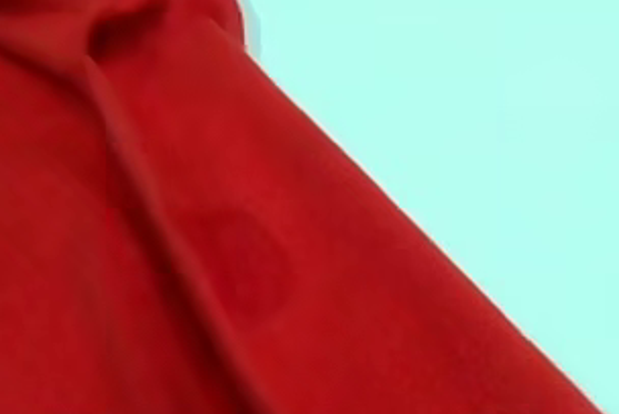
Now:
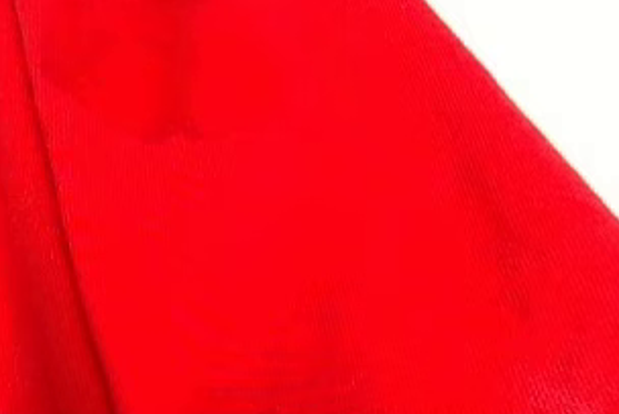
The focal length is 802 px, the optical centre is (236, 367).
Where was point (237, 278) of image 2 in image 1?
out of view
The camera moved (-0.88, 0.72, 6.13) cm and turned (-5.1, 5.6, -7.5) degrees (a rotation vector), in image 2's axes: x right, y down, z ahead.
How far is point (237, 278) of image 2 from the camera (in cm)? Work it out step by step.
Same point in image 1: out of view, so can't triangulate
Estimated depth ≈ 10.8 cm
